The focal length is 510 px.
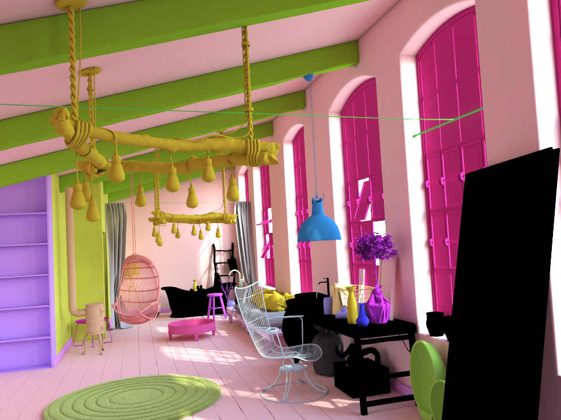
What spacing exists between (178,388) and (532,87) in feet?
15.8

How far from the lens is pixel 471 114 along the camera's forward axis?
4546mm

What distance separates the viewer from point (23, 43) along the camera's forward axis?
329 centimetres

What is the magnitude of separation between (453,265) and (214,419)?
2769 millimetres

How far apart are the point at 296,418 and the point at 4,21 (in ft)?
13.4

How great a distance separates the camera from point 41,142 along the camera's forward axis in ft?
21.0

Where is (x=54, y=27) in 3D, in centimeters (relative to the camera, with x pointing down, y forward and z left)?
(-121, 335, 149)

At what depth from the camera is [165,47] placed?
452 cm

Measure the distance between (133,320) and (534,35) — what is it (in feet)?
26.2

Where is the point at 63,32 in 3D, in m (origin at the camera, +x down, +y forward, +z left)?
(-1.18, 3.37, 1.44)

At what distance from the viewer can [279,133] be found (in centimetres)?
970

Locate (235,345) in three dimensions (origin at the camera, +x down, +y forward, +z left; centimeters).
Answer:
(229, 852, 77)

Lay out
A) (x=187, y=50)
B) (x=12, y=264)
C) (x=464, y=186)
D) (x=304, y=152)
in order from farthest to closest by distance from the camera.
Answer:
(x=304, y=152) → (x=12, y=264) → (x=187, y=50) → (x=464, y=186)

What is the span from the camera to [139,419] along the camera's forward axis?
16.1 feet

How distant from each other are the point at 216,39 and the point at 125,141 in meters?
1.85

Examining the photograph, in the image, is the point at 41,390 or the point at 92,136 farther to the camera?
the point at 41,390

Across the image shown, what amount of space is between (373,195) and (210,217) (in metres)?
3.67

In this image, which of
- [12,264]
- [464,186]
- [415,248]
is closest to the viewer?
[464,186]

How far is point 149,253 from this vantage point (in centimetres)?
1335

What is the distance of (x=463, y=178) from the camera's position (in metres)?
4.65

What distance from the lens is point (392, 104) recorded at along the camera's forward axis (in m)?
5.47

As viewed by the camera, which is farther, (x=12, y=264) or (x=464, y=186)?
(x=12, y=264)

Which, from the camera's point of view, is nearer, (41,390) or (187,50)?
(187,50)
